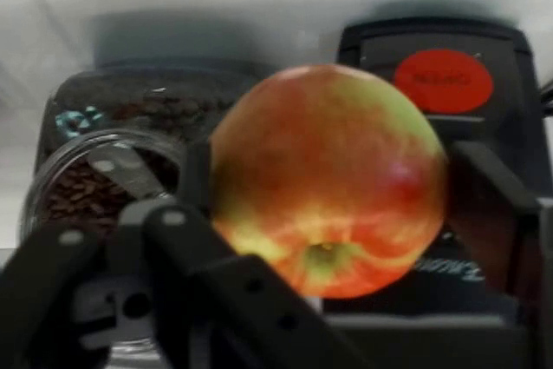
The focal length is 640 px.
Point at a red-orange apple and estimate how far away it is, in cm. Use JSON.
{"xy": [329, 162], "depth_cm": 14.9}
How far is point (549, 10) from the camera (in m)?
0.384
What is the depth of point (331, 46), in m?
0.427
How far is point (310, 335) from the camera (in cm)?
8.4
